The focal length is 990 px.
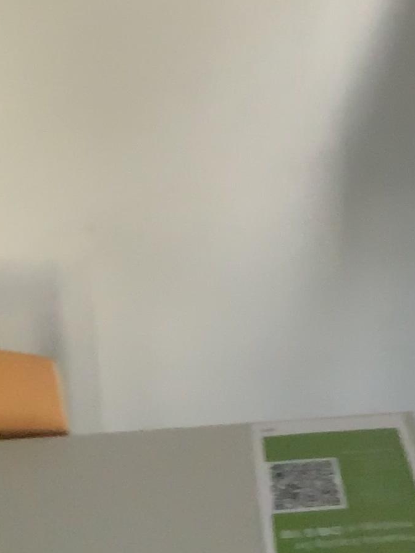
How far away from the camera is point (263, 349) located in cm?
238

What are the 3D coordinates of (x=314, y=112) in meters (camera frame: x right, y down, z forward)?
(0.23, -0.35, 2.11)

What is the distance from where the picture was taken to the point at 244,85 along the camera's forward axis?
207 cm

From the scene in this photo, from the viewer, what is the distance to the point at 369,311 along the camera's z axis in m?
2.36

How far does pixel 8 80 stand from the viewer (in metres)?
2.02

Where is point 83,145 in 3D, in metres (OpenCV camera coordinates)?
(-0.26, -0.28, 2.10)

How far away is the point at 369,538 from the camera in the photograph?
118cm

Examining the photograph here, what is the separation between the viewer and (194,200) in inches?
86.0

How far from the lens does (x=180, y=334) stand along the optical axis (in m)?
2.34

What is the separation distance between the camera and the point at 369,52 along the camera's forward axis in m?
2.06

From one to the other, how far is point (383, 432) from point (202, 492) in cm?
26

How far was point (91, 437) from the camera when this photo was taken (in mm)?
1407

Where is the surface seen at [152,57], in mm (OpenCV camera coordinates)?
(-115, -450, 2025)
